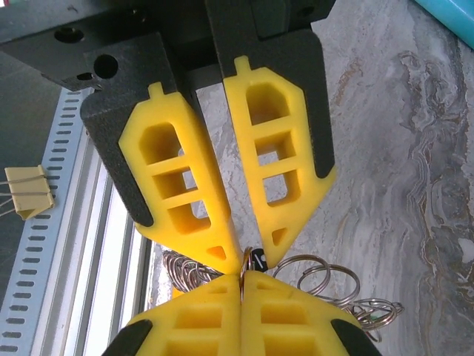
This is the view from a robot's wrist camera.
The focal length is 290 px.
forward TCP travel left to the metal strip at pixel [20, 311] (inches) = 4.8
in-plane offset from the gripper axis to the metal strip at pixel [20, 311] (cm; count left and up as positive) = (+20.5, -15.6)
